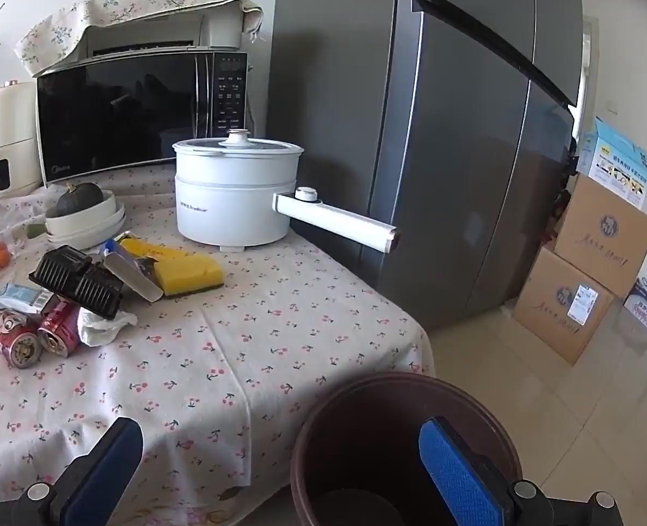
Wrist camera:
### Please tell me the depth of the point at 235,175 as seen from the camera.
The camera is 501 millimeters from the point at 235,175.

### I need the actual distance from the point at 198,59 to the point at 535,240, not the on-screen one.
Straight line: 1194 millimeters.

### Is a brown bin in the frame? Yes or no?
Yes.

